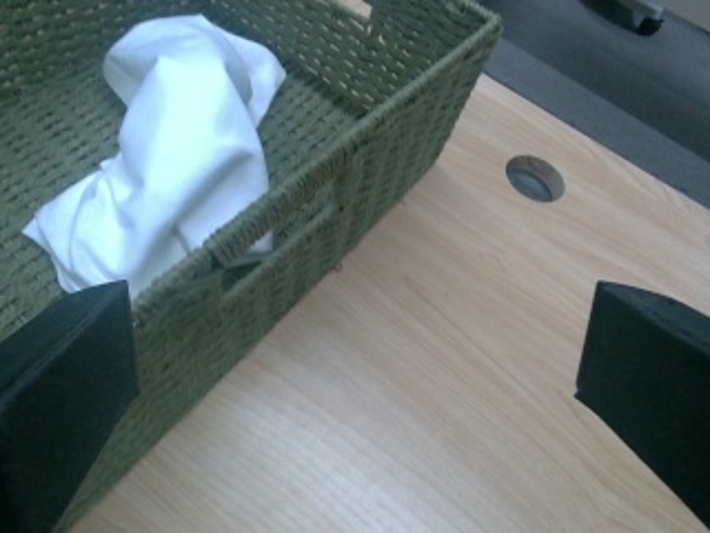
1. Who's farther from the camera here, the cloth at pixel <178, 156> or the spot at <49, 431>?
The cloth at pixel <178, 156>
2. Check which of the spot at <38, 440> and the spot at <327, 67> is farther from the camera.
The spot at <327, 67>
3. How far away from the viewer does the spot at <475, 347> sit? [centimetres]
Around 31.0 cm
